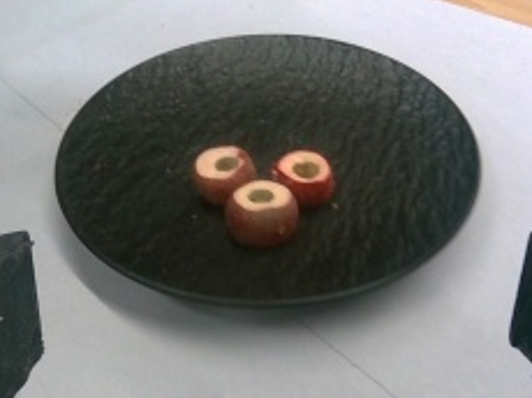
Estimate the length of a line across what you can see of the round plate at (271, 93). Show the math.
Real span ≈ 20.0 cm
Edge pixels: (56, 170), (477, 170)
Span in the image = 477 - 56 = 421 px
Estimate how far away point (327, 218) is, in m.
0.230
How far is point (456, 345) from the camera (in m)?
0.196
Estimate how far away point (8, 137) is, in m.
0.309
